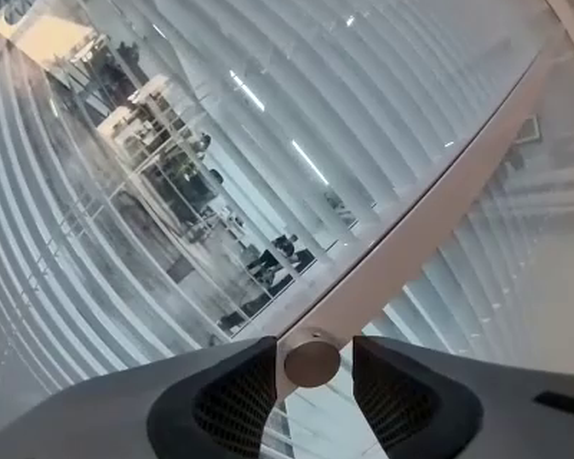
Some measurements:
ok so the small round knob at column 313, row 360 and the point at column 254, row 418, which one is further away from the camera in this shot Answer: The small round knob at column 313, row 360, it's more distant.
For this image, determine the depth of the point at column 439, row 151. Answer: I'd estimate 13.9 centimetres.
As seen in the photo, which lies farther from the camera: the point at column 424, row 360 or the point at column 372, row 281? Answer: My answer is the point at column 372, row 281.
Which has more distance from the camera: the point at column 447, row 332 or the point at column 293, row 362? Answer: Probably the point at column 447, row 332.
